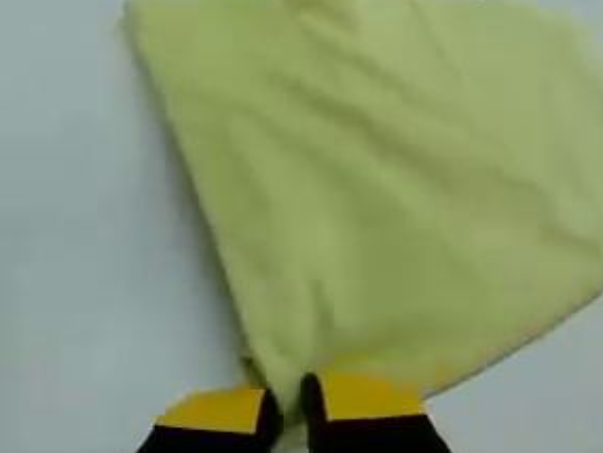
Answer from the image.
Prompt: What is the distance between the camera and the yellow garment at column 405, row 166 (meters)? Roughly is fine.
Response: Depth: 0.18 m.

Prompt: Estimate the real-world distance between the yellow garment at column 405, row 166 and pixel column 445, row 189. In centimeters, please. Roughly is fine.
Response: Estimated: 2 cm.

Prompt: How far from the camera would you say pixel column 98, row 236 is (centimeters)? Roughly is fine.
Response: Its depth is about 14 cm.

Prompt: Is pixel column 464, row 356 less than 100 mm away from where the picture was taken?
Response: no

